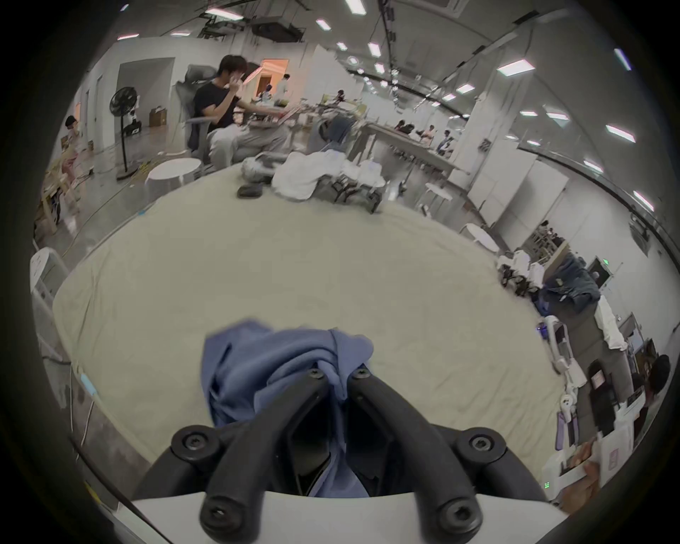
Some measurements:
Q: How far off is point (x=499, y=206) from whoever took this picture, in m?
A: Its depth is about 2.95 m.
Q: Tell me the distance from the camera to point (x=225, y=299). Answer in m.
A: Roughly 0.35 m from the viewpoint.
Q: Is point (x=320, y=138) in front of point (x=301, y=419), as seen from the camera? (yes/no)
A: no
Q: Please tell me the depth of point (x=391, y=262) as seen from the camera. Answer in m.
A: It's 0.60 m away.
Q: Estimate how far from the lens point (x=428, y=155) is. Answer in m.
A: Roughly 1.76 m.
Q: Please estimate how far point (x=320, y=138) lies from point (x=225, y=299). Answer in m.
A: Close to 2.39 m.
Q: Depth reading at point (x=516, y=232), in m?
A: 2.62 m or so.
